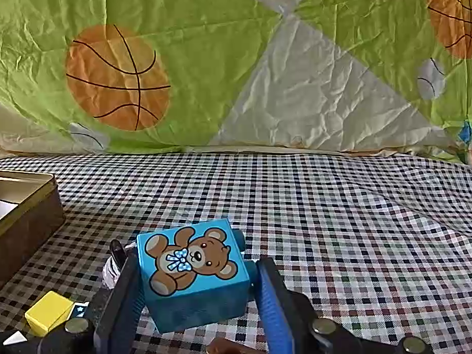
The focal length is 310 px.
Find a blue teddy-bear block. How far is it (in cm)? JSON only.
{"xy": [195, 276], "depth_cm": 10.7}
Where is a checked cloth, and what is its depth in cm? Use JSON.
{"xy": [396, 246], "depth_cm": 25.4}
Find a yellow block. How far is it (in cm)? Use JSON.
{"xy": [51, 310], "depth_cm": 17.4}
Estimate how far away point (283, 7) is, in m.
0.36
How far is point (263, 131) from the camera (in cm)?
44.3
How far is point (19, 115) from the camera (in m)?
0.46
